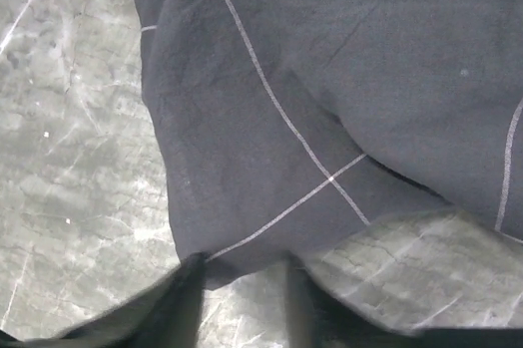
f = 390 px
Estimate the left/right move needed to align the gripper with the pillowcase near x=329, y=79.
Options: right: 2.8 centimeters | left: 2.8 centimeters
right: 2.8 centimeters
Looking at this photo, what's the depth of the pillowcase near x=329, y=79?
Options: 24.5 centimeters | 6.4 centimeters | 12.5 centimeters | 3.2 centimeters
12.5 centimeters
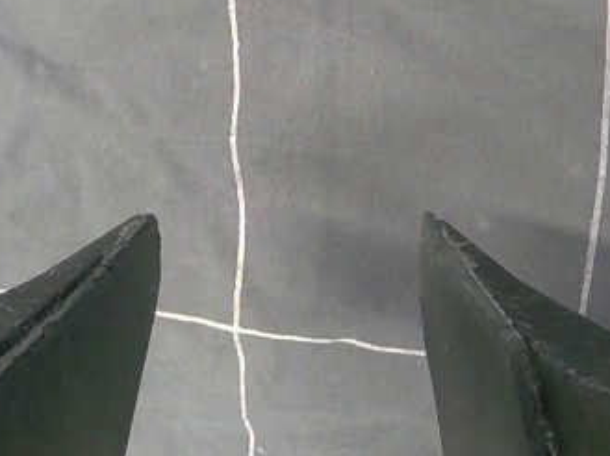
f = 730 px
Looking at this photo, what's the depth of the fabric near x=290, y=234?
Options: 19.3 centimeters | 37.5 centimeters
19.3 centimeters
